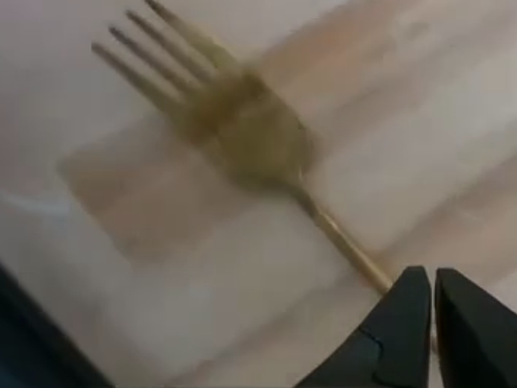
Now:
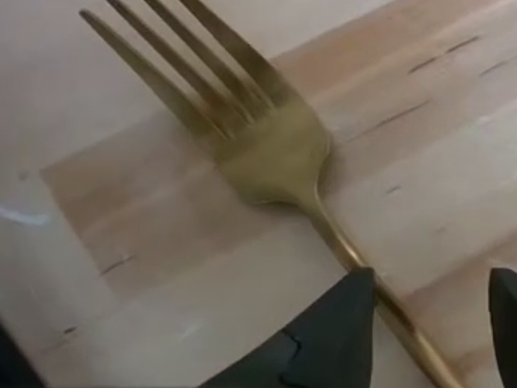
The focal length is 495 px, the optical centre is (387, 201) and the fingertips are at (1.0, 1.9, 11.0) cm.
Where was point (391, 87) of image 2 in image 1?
[356, 72]
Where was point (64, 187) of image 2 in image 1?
[78, 180]
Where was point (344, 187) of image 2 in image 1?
[319, 162]
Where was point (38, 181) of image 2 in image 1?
[55, 176]
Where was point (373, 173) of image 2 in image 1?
[344, 145]
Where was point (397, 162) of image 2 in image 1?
[364, 134]
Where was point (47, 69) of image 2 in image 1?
[45, 78]
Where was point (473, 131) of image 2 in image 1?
[428, 103]
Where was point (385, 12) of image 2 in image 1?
[346, 9]
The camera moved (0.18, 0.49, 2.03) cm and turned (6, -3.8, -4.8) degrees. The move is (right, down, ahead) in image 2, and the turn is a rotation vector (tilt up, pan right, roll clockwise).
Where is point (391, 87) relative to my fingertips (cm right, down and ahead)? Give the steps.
Same point in image 1: (356, 72)
Lens distortion: small
Corrected for the turn = (356, 72) rotated by (-6, 3.8, 4.8) degrees = (398, 125)
Shift in y = 125 - 87 = 38 px
Pixels from centre = 125 - 201 = -76 px
Depth = (focal length · move down - pixels from centre · move ahead) / shift = (495 · 0.49 - (-76) · 2.03) / 38 = (242.55 - (-154.28)) / 38 = 396.83 / 38 = 10.4 cm
Right of the camera = (x - centre x) · depth / focal length = (391 - 387) · 10.4 / 495 = 0.1 cm
Down from the camera = (y - centre y) · depth / focal length = (87 - 201) · 10.4 / 495 = -2.4 cm
From the fingertips = (right, down, depth) - fingertips = (0.1, -2.4, 10.4) - (1.0, 1.9, 11.0) = (-0.9, -4.3, -0.6) cm
Between the fingers? no
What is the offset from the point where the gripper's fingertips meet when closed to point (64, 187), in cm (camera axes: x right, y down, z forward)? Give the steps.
Same point in image 1: (78, 180)
Lens distortion: small
Corrected for the turn = (78, 180) rotated by (-6, 3.8, 4.8) degrees = (123, 208)
Shift in x = 123 - 64 = 59 px
Pixels from centre = 123 - 387 = -264 px
Depth = (focal length · move right - pixels from centre · move ahead) / shift = (495 · 0.18 - (-264) · 2.03) / 59 = (89.1 - (-535.92)) / 59 = 625.02 / 59 = 10.6 cm
Right of the camera = (x - centre x) · depth / focal length = (64 - 387) · 10.6 / 495 = -6.9 cm
Down from the camera = (y - centre y) · depth / focal length = (187 - 201) · 10.6 / 495 = -0.3 cm
From the fingertips = (right, down, depth) - fingertips = (-6.9, -0.3, 10.6) - (1.0, 1.9, 11.0) = (-7.9, -2.2, -0.4) cm
Between the fingers? no
